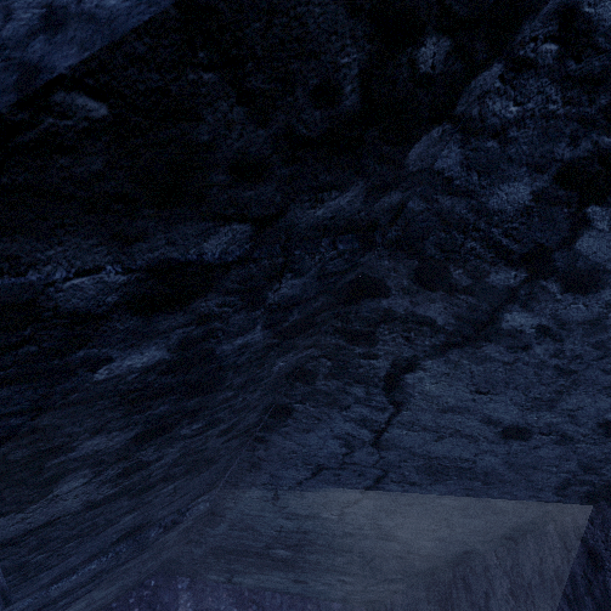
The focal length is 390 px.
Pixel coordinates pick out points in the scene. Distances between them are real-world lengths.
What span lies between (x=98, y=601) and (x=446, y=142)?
169 inches

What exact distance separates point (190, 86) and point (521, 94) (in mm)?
910

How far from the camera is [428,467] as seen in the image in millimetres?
2518

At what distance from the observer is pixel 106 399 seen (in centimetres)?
120

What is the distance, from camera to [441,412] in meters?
2.09

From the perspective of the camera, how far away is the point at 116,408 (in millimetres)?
1274

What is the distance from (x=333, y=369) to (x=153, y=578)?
158 inches

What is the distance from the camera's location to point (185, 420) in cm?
162

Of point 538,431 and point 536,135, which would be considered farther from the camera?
point 538,431

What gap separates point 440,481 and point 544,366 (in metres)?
1.25

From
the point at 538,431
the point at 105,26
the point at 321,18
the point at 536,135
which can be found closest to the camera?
the point at 105,26

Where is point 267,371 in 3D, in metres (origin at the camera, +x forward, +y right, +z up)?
(1.69, -0.16, -0.27)

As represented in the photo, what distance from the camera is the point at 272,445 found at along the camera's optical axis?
2.41m

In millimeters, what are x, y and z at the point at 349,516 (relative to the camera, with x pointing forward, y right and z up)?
(3129, 350, -1632)

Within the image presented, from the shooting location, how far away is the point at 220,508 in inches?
123

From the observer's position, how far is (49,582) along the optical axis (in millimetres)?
2291

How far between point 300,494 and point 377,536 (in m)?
0.97

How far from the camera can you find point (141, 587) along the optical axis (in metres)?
4.34

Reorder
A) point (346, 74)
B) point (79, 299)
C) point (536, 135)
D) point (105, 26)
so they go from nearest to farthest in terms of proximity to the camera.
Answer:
point (105, 26) < point (346, 74) < point (79, 299) < point (536, 135)

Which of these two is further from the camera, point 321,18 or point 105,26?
point 321,18

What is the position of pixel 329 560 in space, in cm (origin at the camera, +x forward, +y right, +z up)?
(386, 24, -241)

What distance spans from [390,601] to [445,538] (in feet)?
6.13
